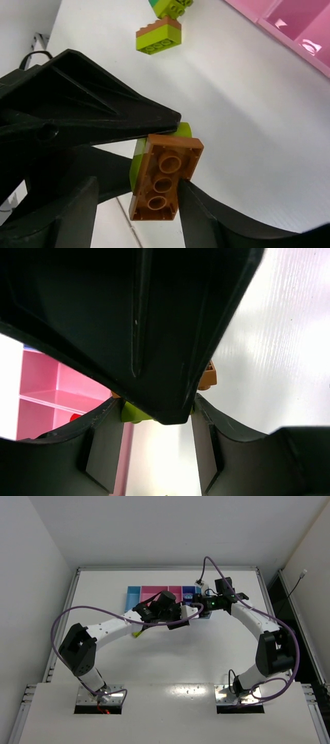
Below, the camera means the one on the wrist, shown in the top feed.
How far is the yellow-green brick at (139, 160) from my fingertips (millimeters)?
16
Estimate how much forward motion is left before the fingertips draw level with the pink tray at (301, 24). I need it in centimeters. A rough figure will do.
15
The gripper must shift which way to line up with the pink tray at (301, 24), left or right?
right
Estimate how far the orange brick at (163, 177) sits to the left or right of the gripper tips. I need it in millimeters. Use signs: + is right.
+17
